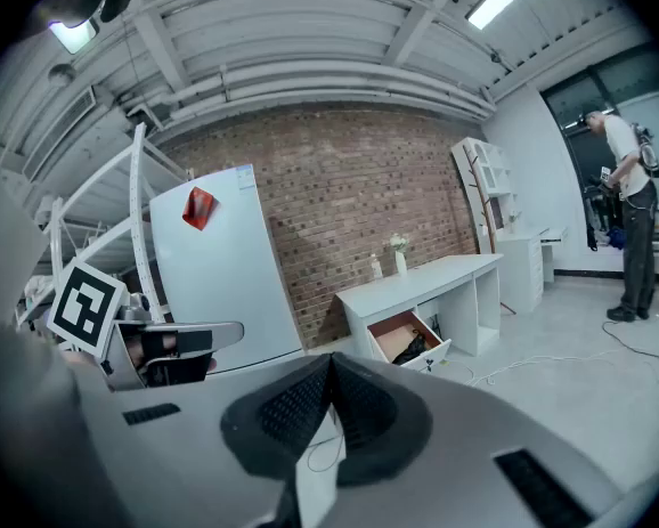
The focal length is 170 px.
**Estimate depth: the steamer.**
No steamer in view

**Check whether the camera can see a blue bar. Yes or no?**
No

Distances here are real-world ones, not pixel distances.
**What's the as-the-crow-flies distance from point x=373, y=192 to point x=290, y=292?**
Approx. 1.07 metres

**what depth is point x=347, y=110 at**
Approx. 1.34 metres

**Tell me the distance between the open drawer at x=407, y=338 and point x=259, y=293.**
Approx. 0.78 metres

